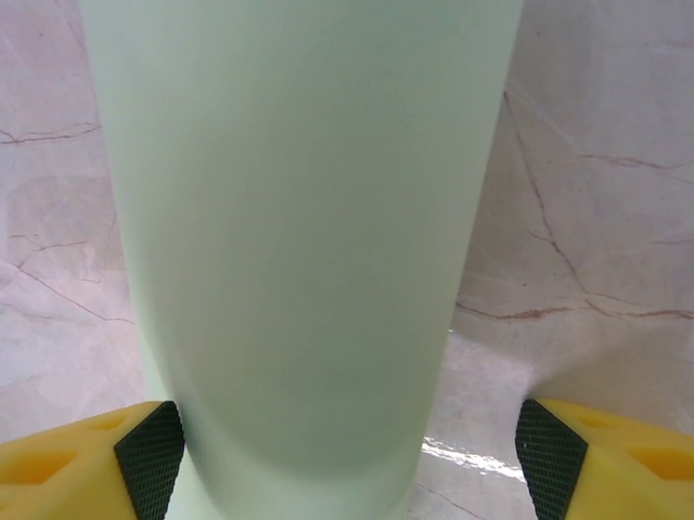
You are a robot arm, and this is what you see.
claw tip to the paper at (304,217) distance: 5 cm
